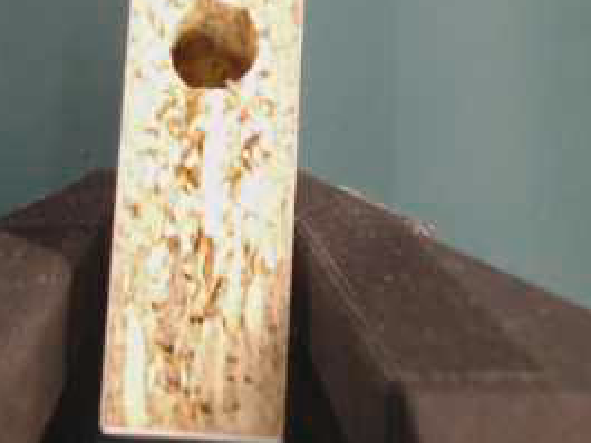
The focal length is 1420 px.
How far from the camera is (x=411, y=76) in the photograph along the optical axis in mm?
173

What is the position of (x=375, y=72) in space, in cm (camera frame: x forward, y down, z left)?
(17.3, -1.8, -1.0)

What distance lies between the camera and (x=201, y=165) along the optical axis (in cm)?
13.7

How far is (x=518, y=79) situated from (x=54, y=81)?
0.056 m

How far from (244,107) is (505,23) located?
51mm

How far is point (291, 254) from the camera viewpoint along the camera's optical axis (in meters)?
0.139

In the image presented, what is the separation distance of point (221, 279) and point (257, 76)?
0.021m

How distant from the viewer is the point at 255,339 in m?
0.133

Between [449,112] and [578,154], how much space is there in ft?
0.053

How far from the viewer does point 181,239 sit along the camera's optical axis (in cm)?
13.3

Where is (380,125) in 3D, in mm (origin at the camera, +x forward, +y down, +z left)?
(172, -12, -10)

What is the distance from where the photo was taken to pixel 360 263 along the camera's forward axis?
0.119 m

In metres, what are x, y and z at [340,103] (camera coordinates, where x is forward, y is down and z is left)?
(0.172, -0.014, -0.005)

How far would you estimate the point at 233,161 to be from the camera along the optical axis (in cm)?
13.4

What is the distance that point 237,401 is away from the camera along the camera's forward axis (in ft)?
0.442

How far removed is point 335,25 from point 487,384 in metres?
0.092

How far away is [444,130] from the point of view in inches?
6.81
